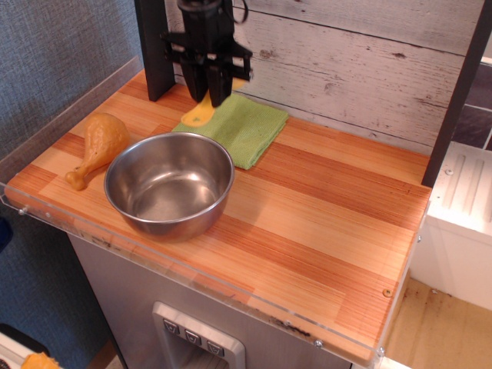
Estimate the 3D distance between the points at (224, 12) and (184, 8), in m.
0.046
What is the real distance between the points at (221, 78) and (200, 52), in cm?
3.2
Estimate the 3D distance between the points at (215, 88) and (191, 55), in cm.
4.2
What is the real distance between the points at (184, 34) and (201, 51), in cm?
4.1
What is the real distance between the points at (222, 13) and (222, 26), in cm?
1.2
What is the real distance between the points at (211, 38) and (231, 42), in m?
0.025
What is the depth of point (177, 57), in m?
0.485
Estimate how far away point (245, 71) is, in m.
0.455
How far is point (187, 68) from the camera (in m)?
0.475
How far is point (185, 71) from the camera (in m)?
0.479
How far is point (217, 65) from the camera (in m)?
0.459
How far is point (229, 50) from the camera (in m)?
0.450
